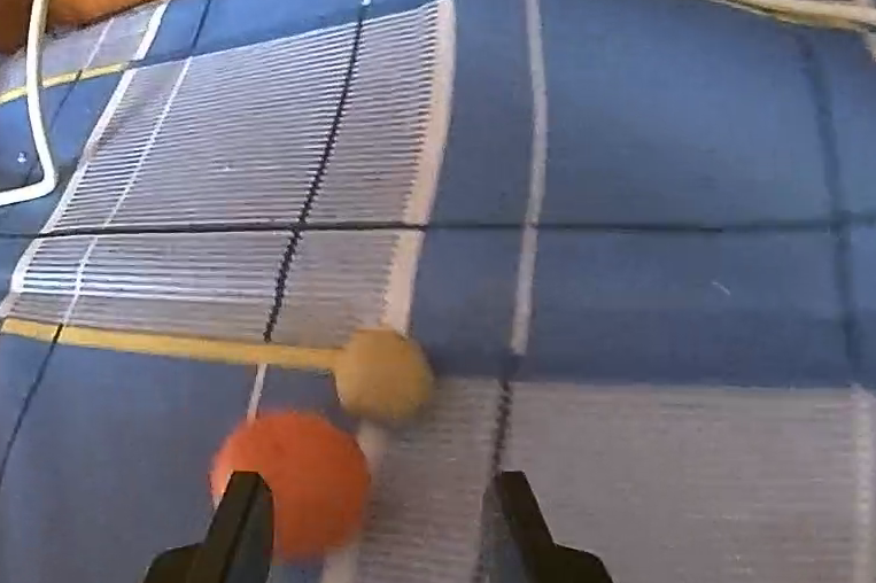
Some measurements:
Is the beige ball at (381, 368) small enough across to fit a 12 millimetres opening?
no

